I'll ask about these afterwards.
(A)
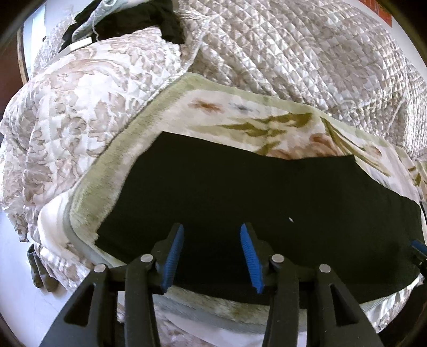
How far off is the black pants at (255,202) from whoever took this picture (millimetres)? About 165 millimeters
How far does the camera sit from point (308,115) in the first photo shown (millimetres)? About 331 millimeters
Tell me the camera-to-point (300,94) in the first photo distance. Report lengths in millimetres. About 384 millimeters
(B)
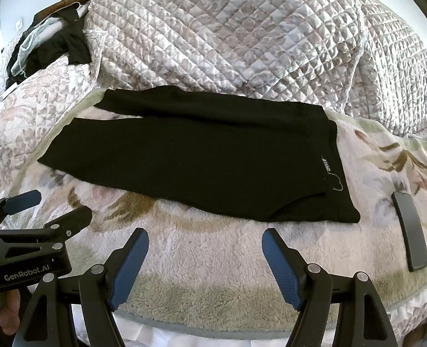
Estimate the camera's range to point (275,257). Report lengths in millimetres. About 90 millimeters
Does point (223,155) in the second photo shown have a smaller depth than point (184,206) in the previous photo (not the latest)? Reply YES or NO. NO
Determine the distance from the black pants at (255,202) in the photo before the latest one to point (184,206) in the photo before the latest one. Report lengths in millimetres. About 73 millimeters
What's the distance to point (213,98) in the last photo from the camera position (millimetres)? About 420 millimeters
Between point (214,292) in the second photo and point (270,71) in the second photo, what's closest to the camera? Point (214,292) in the second photo
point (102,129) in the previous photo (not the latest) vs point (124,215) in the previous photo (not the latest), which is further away Point (102,129) in the previous photo (not the latest)
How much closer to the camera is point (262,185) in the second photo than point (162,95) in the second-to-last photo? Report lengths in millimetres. 44 millimeters
